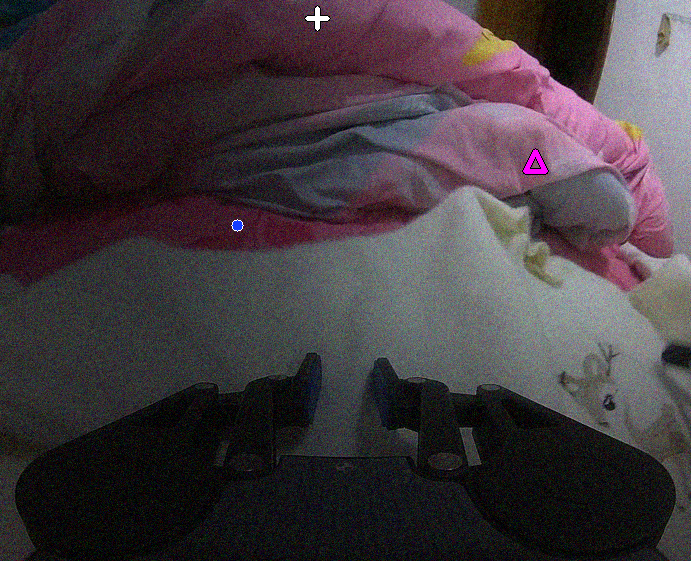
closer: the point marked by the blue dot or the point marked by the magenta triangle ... The point marked by the blue dot.
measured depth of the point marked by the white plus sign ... 0.217 m.
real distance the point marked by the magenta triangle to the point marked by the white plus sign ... 0.271 m.
